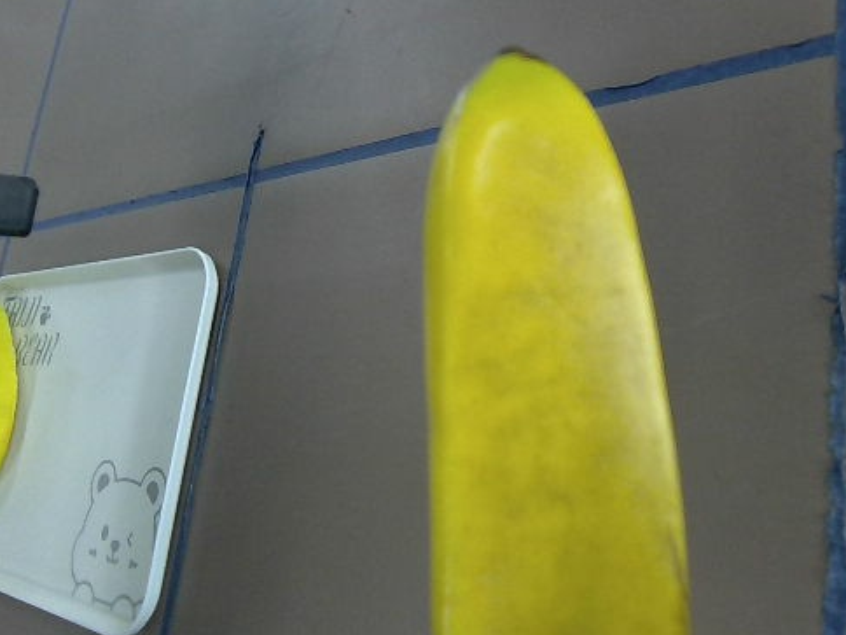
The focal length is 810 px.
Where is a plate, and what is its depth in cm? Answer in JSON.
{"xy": [67, 534], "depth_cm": 61.3}
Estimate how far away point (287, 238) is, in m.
0.54
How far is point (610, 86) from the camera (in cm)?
40.3
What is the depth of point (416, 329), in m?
0.45
